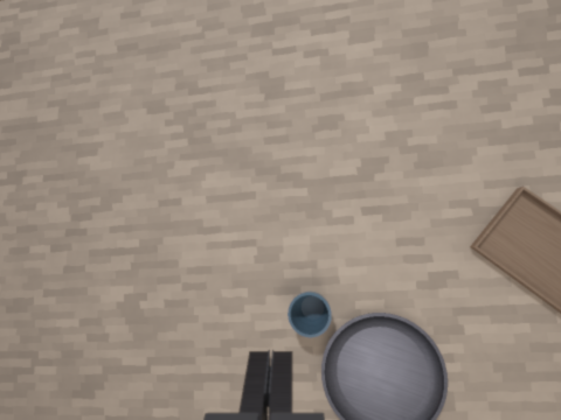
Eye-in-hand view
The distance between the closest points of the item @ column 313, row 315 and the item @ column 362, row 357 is 1.8 centimeters.
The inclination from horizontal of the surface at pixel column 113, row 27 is 0 degrees.
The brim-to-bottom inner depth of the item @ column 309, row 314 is 4.1 centimeters.
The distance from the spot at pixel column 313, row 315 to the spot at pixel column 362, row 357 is 7.4 centimeters.
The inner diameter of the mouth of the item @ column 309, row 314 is 4.2 centimeters.
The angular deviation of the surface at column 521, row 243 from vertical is 90 degrees.
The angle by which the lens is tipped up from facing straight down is 12 degrees.
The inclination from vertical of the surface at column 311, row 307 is 90 degrees.
